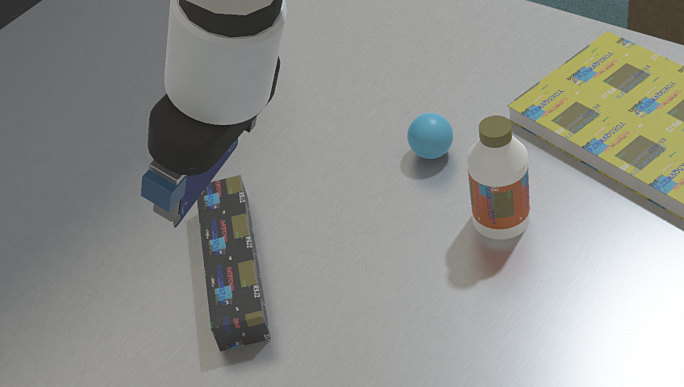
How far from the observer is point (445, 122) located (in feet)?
3.470

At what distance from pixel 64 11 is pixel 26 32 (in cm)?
6.1

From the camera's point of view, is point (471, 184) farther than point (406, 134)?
No

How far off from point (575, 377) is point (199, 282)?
0.379 metres

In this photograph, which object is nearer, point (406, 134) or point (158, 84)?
point (406, 134)

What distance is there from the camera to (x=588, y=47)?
113.8cm

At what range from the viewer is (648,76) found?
1.088 metres

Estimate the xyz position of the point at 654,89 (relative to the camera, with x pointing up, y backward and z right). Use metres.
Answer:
(0.111, -1.072, 0.333)

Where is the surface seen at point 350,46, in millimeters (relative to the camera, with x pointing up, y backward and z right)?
(182, -1246, 10)

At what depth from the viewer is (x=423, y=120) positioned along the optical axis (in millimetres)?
1055

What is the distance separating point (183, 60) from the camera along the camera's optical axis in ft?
2.033

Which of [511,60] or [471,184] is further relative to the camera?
[511,60]

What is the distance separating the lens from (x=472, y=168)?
93.9cm

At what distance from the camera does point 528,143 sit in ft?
3.531

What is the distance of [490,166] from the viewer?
926 mm

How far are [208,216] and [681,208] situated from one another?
464mm

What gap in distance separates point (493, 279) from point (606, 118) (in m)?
0.230
